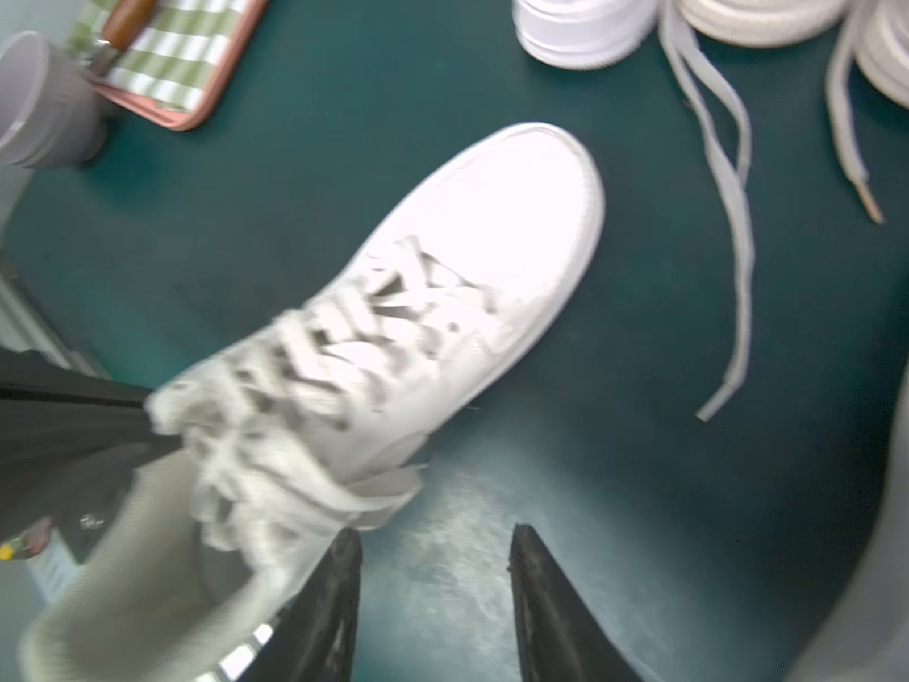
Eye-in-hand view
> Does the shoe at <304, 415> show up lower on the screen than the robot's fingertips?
no
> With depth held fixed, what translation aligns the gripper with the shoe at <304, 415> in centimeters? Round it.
4cm to the left / 0cm up
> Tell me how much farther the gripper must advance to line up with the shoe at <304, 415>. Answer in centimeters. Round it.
5cm
